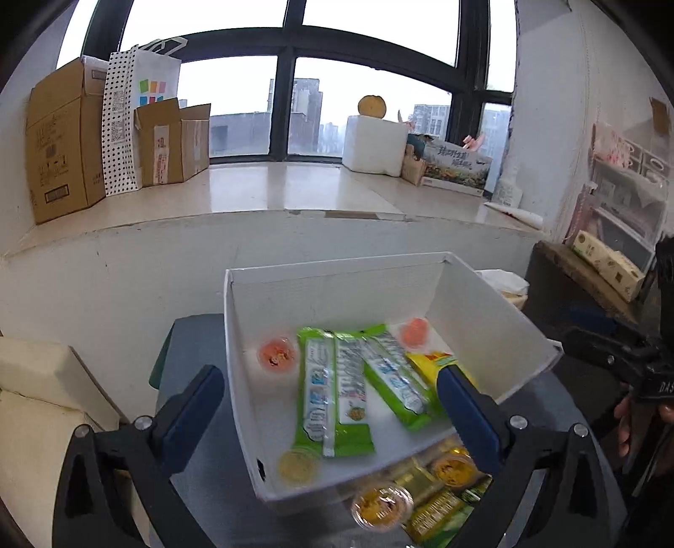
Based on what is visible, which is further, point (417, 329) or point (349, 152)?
point (349, 152)

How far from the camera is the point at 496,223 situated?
0.508 metres

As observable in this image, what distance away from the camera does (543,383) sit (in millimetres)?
291

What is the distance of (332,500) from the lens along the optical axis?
0.569ft

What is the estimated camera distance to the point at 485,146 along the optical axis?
784mm

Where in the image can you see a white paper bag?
[122,127]

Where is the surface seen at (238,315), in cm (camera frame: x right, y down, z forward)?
(-10.2, 2.5, 27.1)

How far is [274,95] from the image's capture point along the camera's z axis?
0.665 m

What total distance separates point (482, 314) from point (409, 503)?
0.234 metres

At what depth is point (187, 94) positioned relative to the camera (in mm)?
579

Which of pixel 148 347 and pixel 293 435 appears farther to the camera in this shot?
pixel 148 347

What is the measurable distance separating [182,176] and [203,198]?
19.5 cm

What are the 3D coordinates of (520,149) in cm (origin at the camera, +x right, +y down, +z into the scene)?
(62.8, -47.5, 59.1)

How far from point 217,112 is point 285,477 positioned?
97.9cm

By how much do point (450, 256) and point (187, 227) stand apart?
1.254 ft

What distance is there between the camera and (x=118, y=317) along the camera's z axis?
1.234 feet

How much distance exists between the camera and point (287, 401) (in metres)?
0.255
